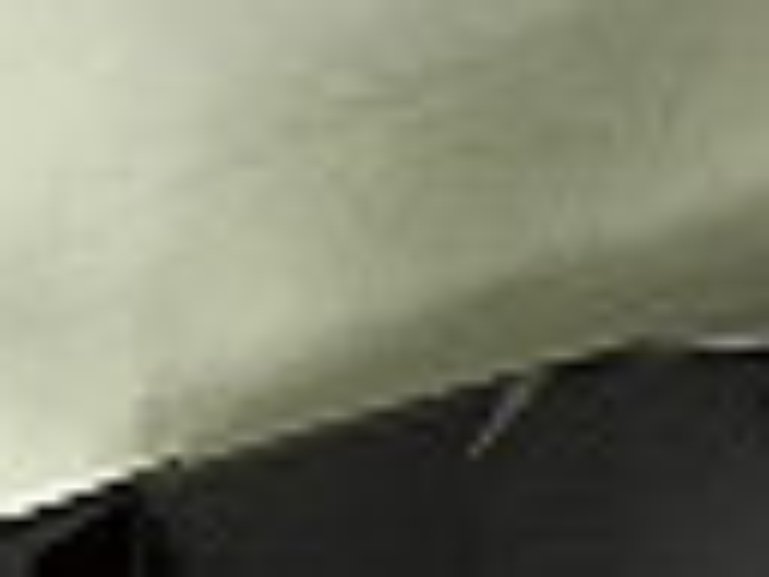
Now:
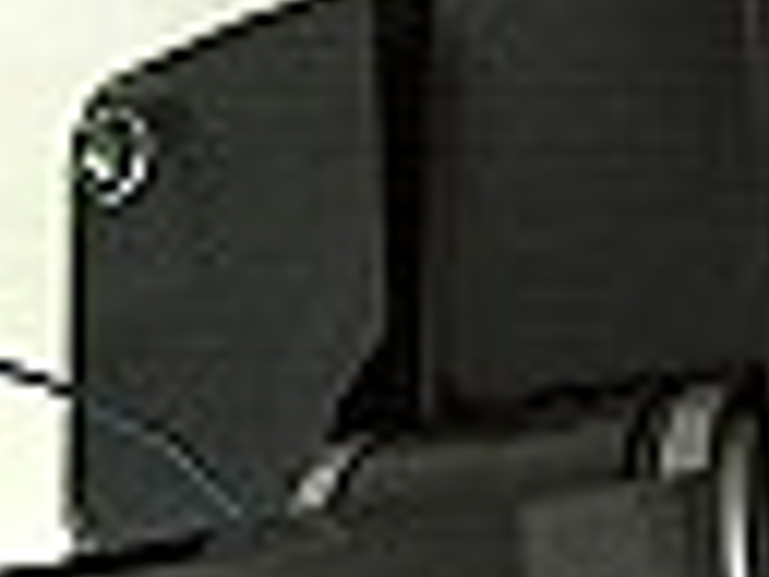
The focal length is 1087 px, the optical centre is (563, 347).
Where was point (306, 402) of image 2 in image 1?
out of view
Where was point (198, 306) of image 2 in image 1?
out of view
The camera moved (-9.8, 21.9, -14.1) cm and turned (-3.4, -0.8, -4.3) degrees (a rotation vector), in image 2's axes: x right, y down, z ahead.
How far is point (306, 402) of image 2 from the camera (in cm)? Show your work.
Match in image 1: out of view, so can't triangulate
Estimated depth ~ 52.6 cm
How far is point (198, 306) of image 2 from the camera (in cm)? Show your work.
Match in image 1: out of view, so can't triangulate
Estimated depth ~ 56.9 cm
